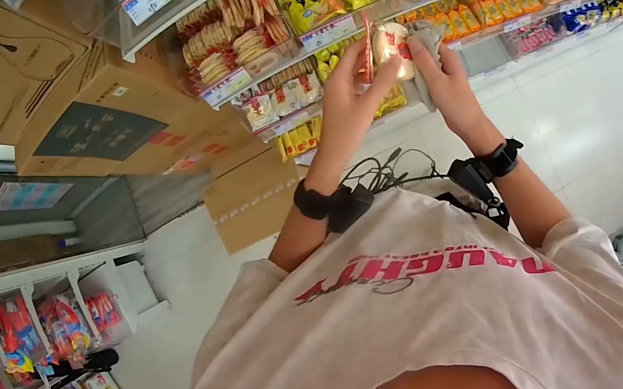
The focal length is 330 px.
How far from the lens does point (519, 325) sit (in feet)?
0.669

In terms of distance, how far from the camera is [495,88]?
1.437 meters

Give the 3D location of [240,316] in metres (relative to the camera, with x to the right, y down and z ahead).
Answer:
(-0.078, 0.122, 0.317)

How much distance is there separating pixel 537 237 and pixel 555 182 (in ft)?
5.133

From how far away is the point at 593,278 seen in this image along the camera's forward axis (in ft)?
0.784

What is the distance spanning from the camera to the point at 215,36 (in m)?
0.636

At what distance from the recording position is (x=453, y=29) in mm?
792

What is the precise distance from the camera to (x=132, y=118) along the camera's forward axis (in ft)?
2.111

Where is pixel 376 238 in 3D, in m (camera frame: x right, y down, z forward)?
(0.080, 0.055, 0.407)

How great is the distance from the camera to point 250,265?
447mm

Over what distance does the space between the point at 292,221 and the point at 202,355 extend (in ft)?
0.742

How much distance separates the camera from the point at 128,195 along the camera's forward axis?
1988mm

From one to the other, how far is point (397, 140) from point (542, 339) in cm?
141.6

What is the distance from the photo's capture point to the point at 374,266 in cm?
33.5

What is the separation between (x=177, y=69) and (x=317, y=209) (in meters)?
0.475

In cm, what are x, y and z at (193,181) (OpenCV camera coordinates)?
(-69.2, -6.2, 184.0)
